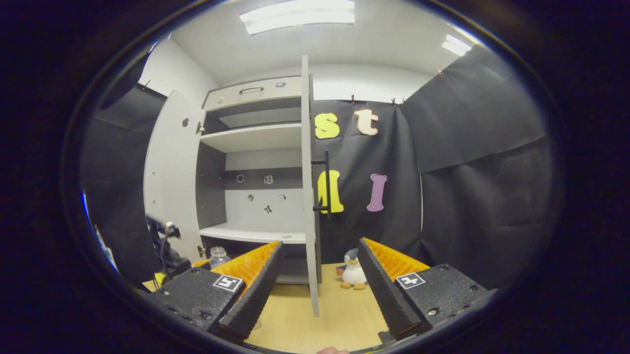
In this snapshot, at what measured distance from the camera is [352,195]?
3.326ft

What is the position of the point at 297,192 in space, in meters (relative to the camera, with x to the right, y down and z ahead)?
(-0.094, 0.072, 0.800)

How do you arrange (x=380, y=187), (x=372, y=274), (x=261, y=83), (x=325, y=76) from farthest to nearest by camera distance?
(x=325, y=76) > (x=380, y=187) > (x=261, y=83) > (x=372, y=274)

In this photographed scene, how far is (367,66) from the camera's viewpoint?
1415 millimetres

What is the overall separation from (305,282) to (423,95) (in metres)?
1.480

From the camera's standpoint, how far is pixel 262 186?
786 mm

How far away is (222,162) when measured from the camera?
0.749 meters

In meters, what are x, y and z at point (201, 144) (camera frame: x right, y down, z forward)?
(-0.514, -0.184, 0.553)

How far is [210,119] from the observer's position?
589mm

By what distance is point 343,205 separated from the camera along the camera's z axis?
1.009 meters

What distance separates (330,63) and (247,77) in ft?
3.775

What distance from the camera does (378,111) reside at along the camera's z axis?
3.532ft

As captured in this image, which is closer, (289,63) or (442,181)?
(442,181)

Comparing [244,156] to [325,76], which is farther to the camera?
[325,76]

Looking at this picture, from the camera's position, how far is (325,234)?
39.69 inches

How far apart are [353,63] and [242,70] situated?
5.009 feet

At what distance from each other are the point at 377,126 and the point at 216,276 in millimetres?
1251

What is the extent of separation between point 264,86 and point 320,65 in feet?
4.889

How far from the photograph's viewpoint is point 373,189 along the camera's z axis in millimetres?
1023

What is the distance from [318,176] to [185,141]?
777 mm

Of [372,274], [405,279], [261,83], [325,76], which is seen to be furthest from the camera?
[325,76]

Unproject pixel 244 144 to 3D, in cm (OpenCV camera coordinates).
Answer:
(-34.1, -19.6, 68.0)

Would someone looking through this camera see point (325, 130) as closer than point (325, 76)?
Yes
